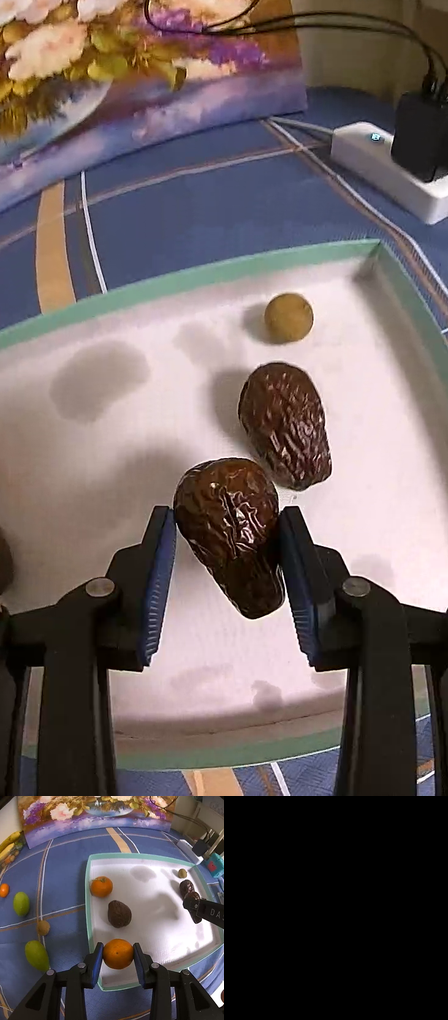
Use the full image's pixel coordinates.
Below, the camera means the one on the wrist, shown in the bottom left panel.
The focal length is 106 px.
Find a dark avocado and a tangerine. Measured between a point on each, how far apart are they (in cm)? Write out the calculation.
Dark avocado: at (119, 914), depth: about 14.4 cm
Tangerine: at (101, 886), depth: about 15.6 cm
Offset in the image plane: about 5.0 cm
Depth offset = 15.6 - 14.4 = 1.2 cm
Straight-line distance = sqrt(offset in the image plane^2 + depth offset^2) = sqrt(5.0^2 + 1.2^2) = 5.1 cm
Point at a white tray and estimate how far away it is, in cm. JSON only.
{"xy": [150, 855], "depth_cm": 19.8}
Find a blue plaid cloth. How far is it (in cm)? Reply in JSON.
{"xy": [63, 865], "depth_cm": 19.8}
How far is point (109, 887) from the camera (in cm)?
16.2
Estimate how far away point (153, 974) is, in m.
0.067
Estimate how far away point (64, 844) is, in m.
0.225
